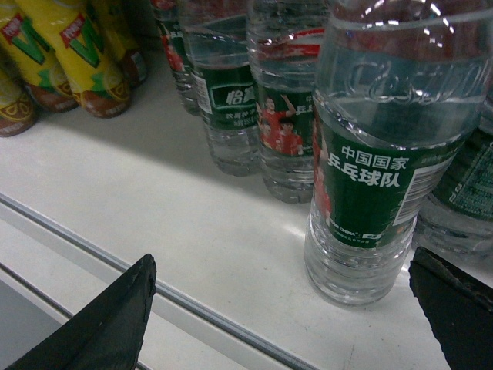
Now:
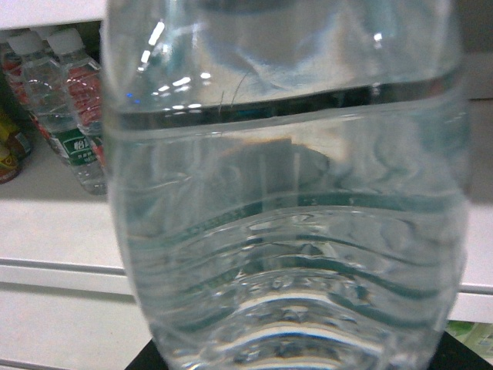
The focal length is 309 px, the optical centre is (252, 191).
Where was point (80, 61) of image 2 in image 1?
out of view
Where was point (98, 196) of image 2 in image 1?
[230, 177]
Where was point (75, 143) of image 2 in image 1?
[230, 93]
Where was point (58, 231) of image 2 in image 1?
[171, 223]
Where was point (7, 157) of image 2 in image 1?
[119, 84]
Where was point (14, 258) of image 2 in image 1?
[107, 251]
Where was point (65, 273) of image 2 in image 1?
[176, 308]
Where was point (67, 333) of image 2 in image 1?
hidden
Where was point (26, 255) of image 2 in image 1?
[124, 252]
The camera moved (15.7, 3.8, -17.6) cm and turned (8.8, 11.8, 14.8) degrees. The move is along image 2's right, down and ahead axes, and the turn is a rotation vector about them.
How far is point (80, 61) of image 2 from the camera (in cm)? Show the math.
Match in image 1: out of view, so can't triangulate
Depth by eye ≈ 33.6 cm
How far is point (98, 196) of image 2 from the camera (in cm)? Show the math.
Match in image 1: (230, 177)
Lens distortion: small
With the camera's turn undone = (230, 177) rotated by (-8.8, -11.8, -14.8) degrees = (168, 239)
Parallax in x = 168 - 98 = 70 px
Pixels from centre = 168 - 252 = -84 px
Depth = (focal length · move right - pixels from centre · move ahead) / parallax = (309 · 15.7 - (-84) · (-17.6)) / 70 = (4851.3 - 1478.4) / 70 = 3372.9 / 70 = 48.2 cm
